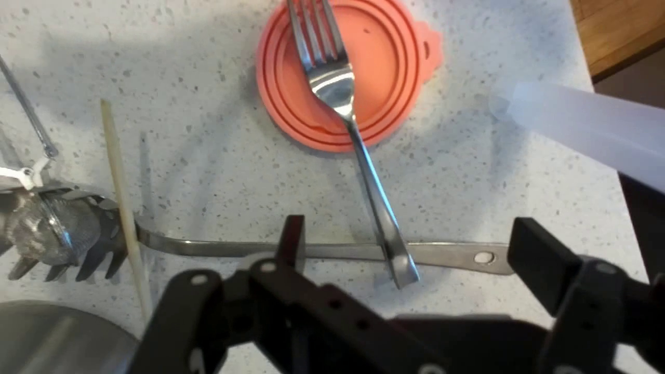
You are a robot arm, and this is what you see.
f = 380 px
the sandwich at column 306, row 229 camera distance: No sandwich in this image.
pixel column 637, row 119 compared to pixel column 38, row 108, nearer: Pixel column 637, row 119.
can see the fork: Y.
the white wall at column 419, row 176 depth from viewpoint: White wall not visible.
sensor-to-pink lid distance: 22 cm.
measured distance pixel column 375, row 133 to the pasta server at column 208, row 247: 13 cm.
